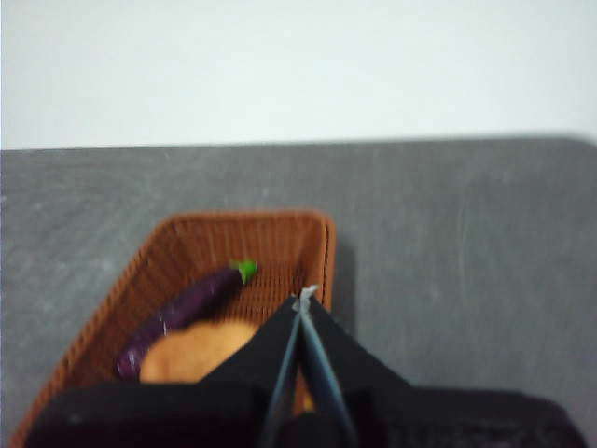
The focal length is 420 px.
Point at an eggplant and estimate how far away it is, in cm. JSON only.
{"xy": [182, 313], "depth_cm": 35.7}
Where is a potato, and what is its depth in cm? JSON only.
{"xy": [191, 357], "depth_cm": 29.9}
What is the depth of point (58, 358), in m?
0.39
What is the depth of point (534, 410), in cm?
5.5
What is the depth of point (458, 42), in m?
0.66
